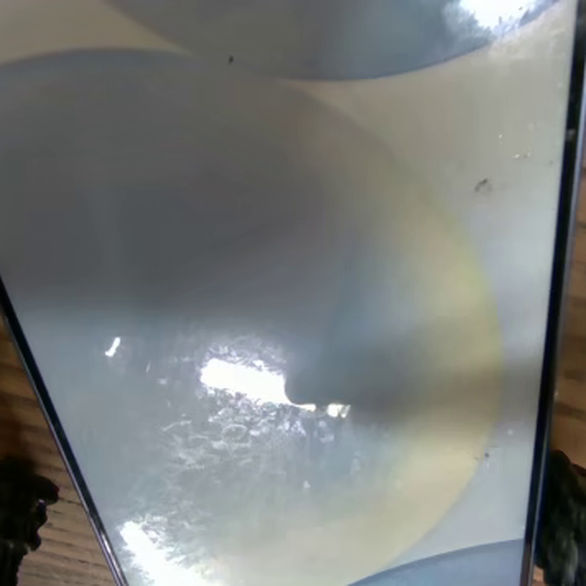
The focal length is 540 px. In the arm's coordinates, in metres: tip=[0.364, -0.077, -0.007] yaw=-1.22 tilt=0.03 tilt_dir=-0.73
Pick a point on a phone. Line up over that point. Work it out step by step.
Phone: pixel (262, 180)
Where the gripper would land: (282, 486)
Gap right in the image ≈ -0.003 m
Gap up in the image ≈ 0.055 m
Image right, in the arm's axes = (cos(yaw), sin(yaw)) = (cos(-1.22), sin(-1.22)) = (0.344, -0.939)
Image up, in the arm's axes = (-sin(yaw), cos(yaw)) = (0.939, 0.344)
Move = gap right × image right + gap up × image up = -0.003 × (0.344, -0.939) + 0.055 × (0.939, 0.344) = (0.051, 0.022) m
Goal = tip + move = (0.364, -0.077) + (0.051, 0.022) = (0.415, -0.055) m
Distance to move = √(0.051² + 0.022²) = 0.056 m
Lined up to begin with (within 0.02 m)? 0.056 ≥ 0.02, so no
